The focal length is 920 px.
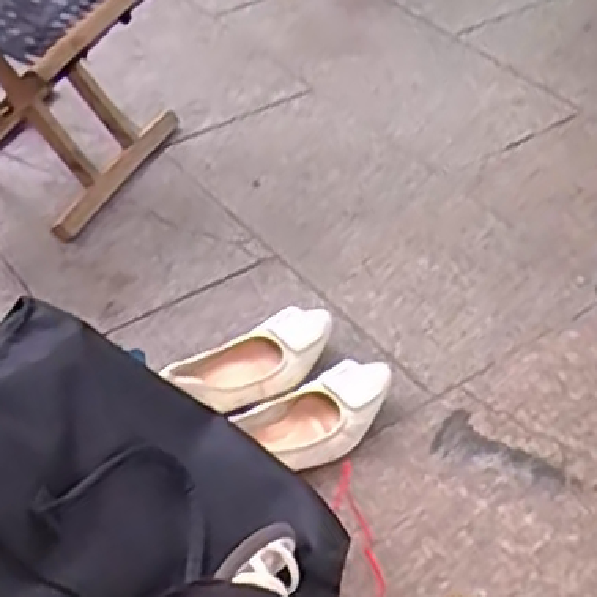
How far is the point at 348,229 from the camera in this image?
1.117m

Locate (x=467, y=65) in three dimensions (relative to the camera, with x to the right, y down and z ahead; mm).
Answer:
(228, -320, 1316)

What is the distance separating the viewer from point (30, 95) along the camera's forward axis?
3.354ft

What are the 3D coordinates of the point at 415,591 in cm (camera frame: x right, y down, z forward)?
(10.1, 25.9, 81.1)

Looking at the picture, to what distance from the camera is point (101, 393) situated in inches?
29.55

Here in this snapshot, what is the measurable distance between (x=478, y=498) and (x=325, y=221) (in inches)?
15.67

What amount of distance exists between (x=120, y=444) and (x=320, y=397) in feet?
0.845

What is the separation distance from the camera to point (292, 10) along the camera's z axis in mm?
1396

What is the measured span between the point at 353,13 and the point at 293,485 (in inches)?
33.23

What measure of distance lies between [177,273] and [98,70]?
1.002 feet

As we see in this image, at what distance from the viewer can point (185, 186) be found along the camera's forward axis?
116.2cm

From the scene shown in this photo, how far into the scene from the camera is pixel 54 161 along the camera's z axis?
1.155 metres

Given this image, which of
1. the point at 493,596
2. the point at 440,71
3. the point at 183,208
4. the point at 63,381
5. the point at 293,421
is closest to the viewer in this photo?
the point at 63,381

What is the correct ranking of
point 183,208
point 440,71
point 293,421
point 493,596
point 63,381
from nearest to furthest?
point 63,381 < point 493,596 < point 293,421 < point 183,208 < point 440,71

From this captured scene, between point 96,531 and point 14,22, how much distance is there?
59.5 cm

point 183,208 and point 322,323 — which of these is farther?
point 183,208

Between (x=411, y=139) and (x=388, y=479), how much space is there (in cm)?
51.9

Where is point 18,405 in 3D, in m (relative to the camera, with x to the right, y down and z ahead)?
(-0.216, 0.082, 0.683)

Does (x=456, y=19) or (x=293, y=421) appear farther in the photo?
(x=456, y=19)

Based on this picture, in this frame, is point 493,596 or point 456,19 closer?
point 493,596

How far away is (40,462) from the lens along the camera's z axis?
670mm

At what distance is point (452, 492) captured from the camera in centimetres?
87.8

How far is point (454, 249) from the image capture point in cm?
110.1
